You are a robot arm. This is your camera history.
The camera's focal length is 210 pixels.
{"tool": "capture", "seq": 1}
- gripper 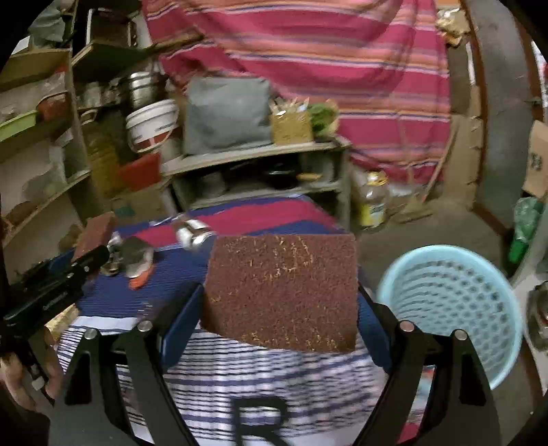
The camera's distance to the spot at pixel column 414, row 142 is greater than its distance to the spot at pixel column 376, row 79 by 17.7 cm.
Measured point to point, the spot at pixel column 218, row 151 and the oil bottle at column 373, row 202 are 85.0 cm apart.
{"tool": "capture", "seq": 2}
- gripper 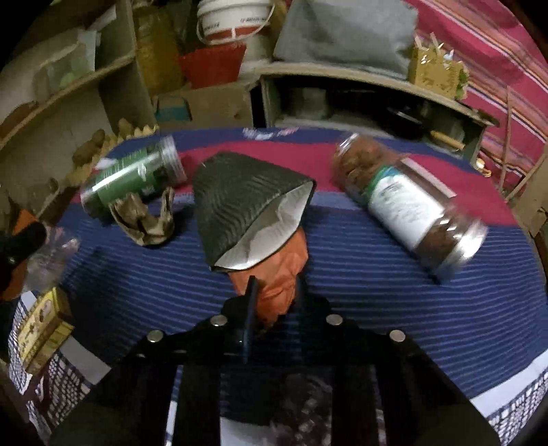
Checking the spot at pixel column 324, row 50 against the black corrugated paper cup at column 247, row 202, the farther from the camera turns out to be the spot at pixel column 324, row 50.
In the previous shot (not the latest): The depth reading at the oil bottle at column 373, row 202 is 106.7 cm.
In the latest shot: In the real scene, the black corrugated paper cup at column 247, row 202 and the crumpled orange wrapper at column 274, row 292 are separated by 5.5 cm, point to point.
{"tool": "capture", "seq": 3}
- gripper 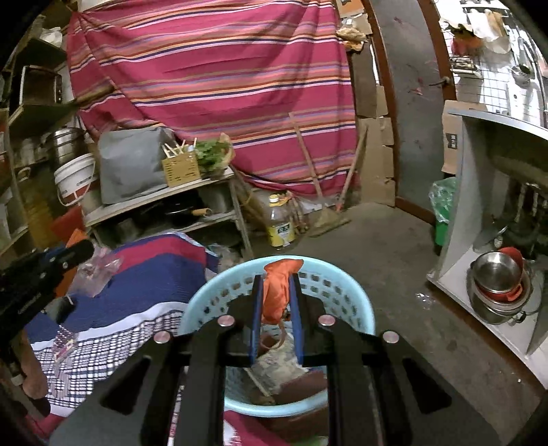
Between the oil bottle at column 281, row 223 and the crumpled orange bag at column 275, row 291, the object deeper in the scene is the oil bottle.
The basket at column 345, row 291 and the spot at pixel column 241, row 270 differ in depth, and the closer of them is the basket at column 345, row 291.
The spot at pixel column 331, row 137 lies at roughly 136.3 cm from the camera.
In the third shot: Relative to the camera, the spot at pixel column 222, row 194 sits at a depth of 92.6 cm.
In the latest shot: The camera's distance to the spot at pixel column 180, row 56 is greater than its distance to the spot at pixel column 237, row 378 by 50.9 cm.
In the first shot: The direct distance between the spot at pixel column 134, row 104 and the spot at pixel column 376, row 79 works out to 134.9 cm.
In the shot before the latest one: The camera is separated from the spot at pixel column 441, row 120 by 49.0 cm.
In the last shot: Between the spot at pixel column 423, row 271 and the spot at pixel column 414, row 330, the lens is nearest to the spot at pixel column 414, row 330.
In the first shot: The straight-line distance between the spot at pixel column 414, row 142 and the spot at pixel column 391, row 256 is 79.4 cm.
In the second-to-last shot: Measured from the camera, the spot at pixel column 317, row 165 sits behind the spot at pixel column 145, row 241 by 5.9 cm.
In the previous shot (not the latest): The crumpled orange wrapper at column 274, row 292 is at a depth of 12.1 cm.
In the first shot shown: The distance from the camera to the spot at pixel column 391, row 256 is 95.5 cm.
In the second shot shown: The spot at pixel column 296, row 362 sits 10.5 cm from the camera.
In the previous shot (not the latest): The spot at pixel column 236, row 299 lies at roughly 9.7 cm from the camera.
